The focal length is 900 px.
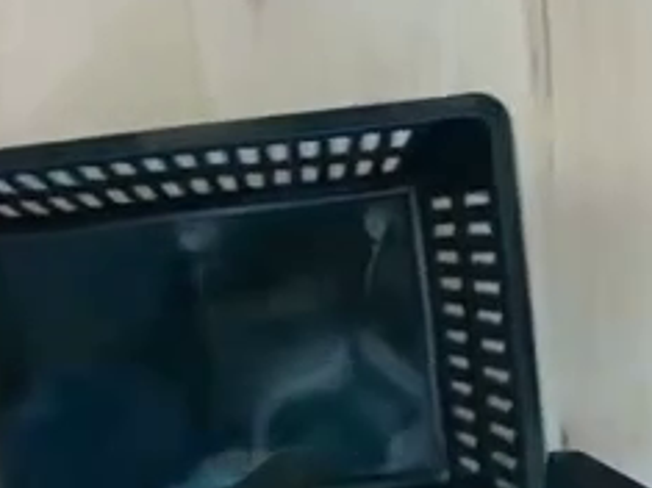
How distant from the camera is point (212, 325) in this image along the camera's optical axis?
24.9 cm

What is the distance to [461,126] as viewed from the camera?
0.202 meters

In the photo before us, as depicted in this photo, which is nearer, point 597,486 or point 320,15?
point 597,486

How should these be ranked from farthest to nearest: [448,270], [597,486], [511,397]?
[448,270] > [511,397] > [597,486]

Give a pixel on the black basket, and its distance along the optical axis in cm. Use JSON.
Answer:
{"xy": [178, 370], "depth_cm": 24.9}

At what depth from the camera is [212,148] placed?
0.644 feet

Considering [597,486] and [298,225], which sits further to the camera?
[298,225]

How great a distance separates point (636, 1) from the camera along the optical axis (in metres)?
0.255

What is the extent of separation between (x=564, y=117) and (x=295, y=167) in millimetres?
81

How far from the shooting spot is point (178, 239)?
0.813 ft

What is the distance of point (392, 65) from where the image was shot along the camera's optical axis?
9.90 inches

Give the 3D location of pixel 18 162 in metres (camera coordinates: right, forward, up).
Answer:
(-0.065, 0.195, 0.017)

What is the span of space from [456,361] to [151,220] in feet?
0.299

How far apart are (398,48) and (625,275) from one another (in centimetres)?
9.1

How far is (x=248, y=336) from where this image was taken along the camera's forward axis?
249mm

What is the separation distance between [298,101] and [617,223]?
0.096 metres

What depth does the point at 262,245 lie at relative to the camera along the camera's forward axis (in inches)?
9.80

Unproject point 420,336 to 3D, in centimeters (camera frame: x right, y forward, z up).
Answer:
(2.7, 25.1, -2.6)
